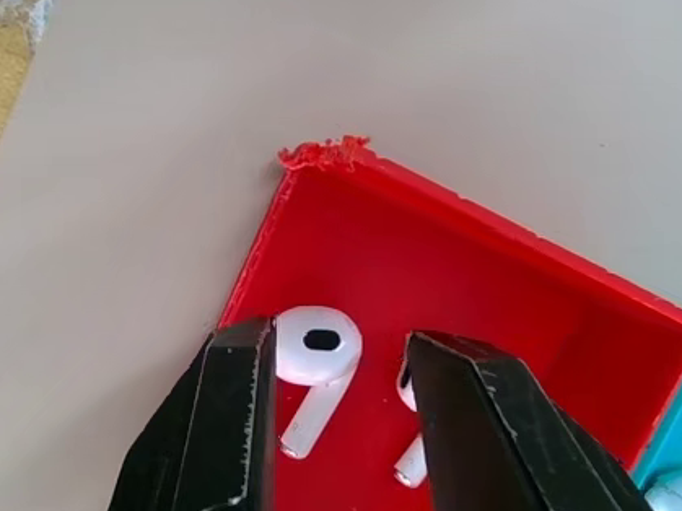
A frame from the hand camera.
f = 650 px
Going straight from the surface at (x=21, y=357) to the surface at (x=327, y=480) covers 7.0 cm.
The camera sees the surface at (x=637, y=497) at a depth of 6.5 cm.
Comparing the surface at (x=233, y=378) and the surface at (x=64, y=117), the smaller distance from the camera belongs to the surface at (x=233, y=378).
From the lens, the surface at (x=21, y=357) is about 12.2 cm away.
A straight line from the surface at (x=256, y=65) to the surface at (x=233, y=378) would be 7.3 cm long.
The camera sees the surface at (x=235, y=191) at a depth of 12.8 cm.
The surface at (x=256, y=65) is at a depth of 12.6 cm.
